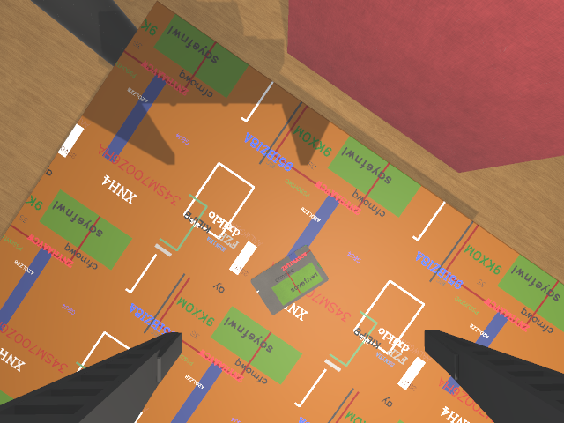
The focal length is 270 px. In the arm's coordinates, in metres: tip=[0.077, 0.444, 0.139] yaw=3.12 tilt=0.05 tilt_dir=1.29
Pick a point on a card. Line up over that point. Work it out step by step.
Card: at (289, 279)
Where the gripper would land: (289, 249)
Gap right in the image ≈ 0.000 m
Gap up in the image ≈ -0.038 m
Image right, in the arm's axes = (cos(yaw), sin(yaw)) = (cos(3.12), sin(3.12)) = (-1.000, 0.022)
Image up, in the arm's axes = (-sin(yaw), cos(yaw)) = (-0.022, -1.000)
Move = gap right · image right + gap up · image up = 0.000 · (-1.000, 0.022) + (-0.038) · (-0.022, -1.000) = (0.001, 0.038) m
New position = tip + move = (0.077, 0.444) + (0.001, 0.038) = (0.078, 0.482) m
Distance to move = √(0.001² + 0.038²) = 0.038 m
Lined up before moving (within 0.02 m)? 0.038 ≥ 0.02, so no
